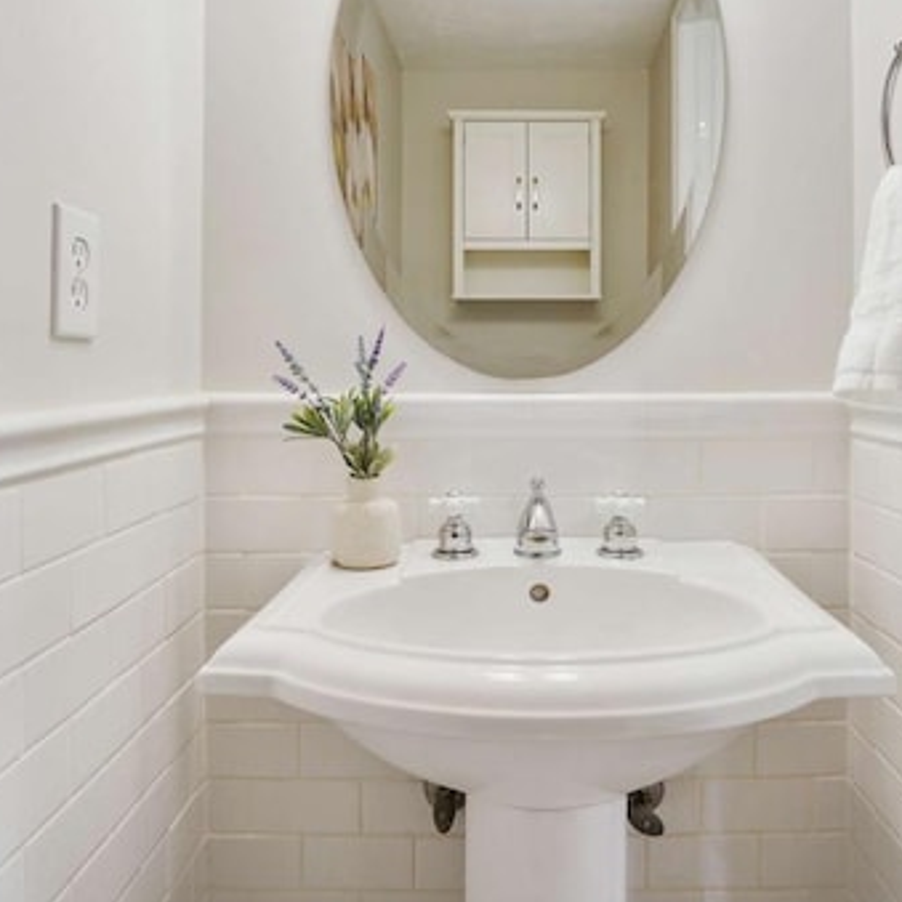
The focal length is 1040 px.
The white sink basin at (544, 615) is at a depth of 115.7 centimeters.
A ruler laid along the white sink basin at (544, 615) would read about 48.8 centimeters.
